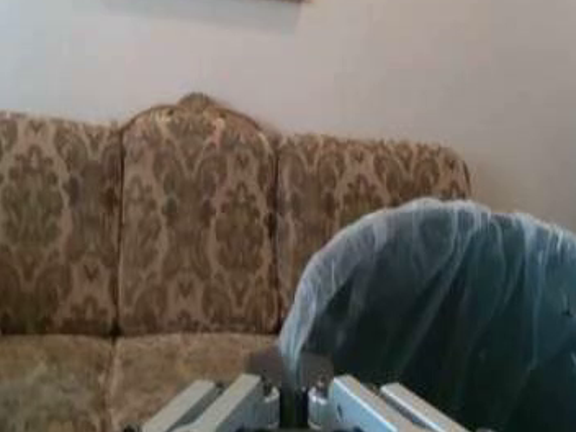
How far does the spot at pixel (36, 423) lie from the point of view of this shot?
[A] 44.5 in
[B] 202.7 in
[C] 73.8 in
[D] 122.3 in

[A] 44.5 in

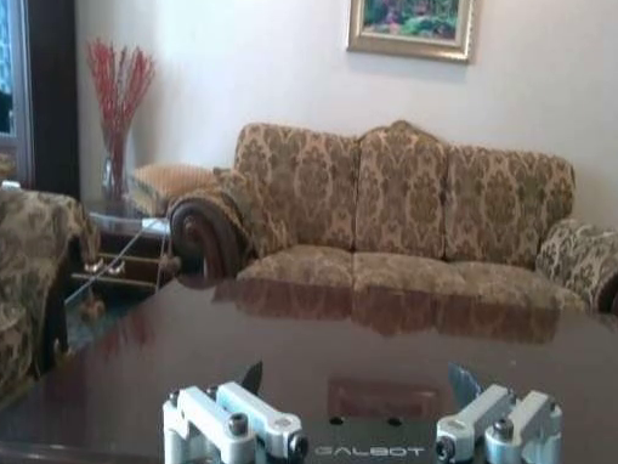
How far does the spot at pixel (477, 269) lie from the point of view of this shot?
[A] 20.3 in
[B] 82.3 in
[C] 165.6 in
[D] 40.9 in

[B] 82.3 in

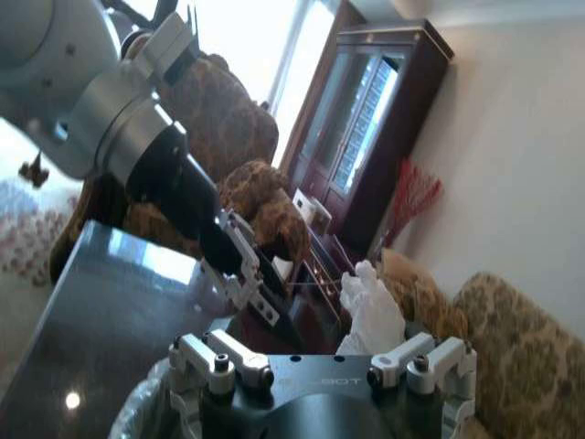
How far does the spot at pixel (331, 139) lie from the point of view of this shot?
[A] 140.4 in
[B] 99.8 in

[A] 140.4 in

